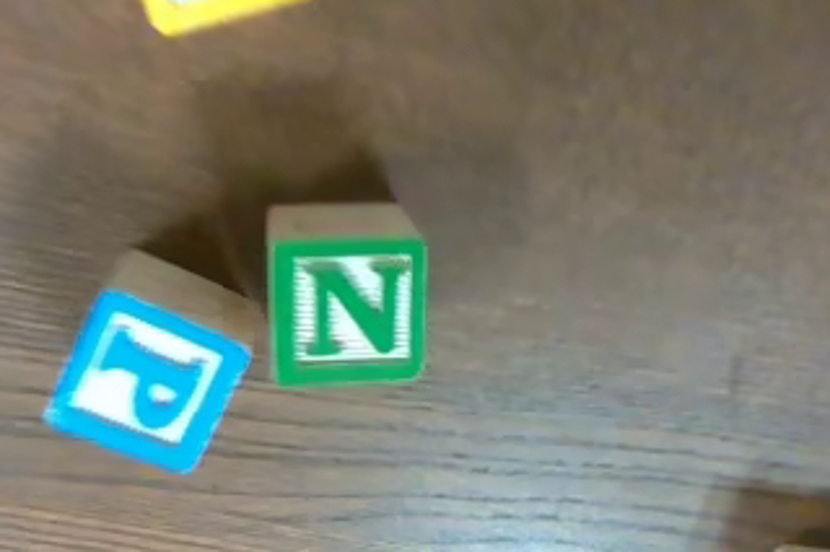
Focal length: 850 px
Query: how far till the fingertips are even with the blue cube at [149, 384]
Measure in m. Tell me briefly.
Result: The approach-axis offset between the TCP and the blue cube at [149, 384] is 0.061 m.
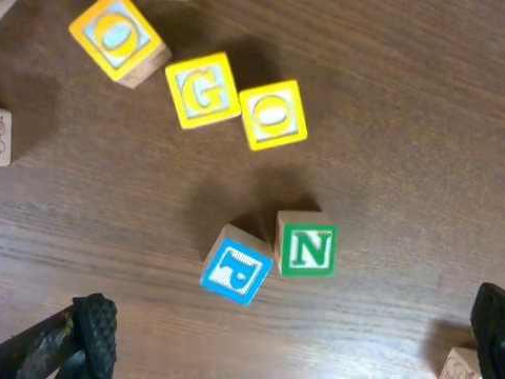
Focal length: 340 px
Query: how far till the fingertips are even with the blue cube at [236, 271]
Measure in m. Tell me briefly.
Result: The approach-axis offset between the TCP and the blue cube at [236, 271] is 0.076 m.
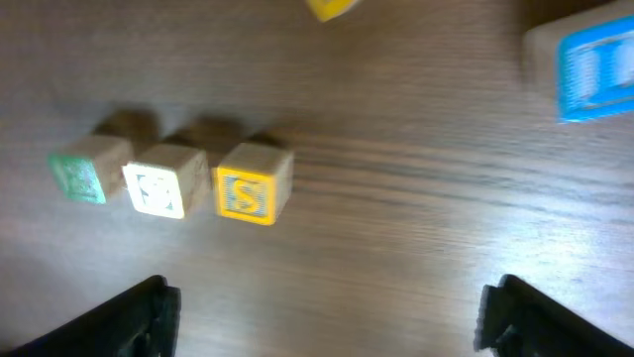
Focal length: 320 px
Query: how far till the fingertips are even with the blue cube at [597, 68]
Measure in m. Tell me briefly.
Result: The approach-axis offset between the TCP and the blue cube at [597, 68] is 0.037 m.
